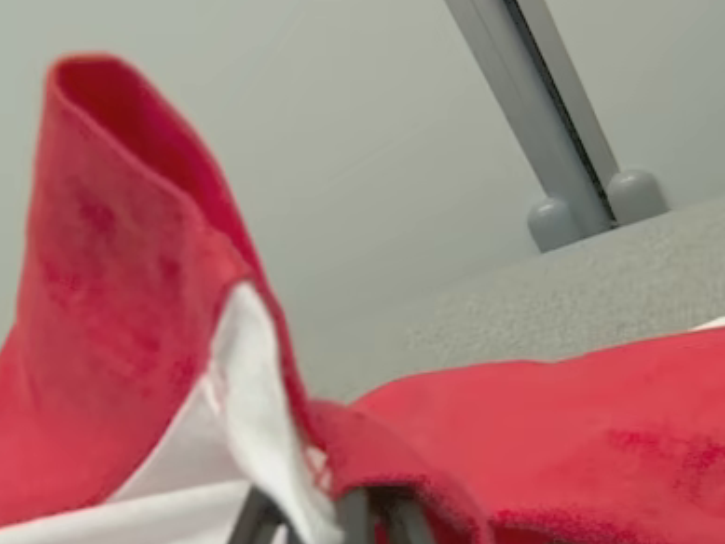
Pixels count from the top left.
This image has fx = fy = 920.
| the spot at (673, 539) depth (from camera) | 222 mm |
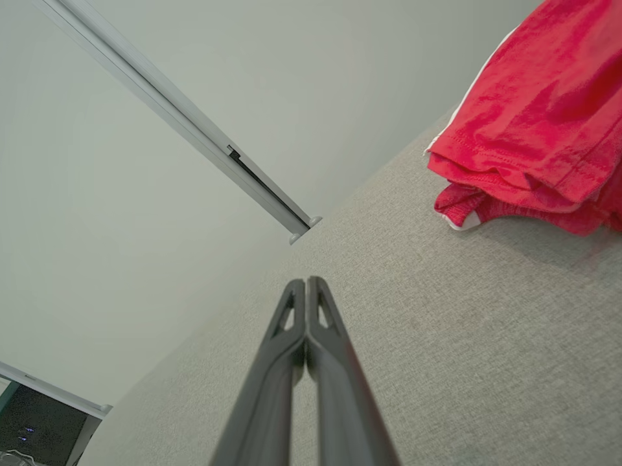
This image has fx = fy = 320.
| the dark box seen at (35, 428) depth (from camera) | 1658 mm |
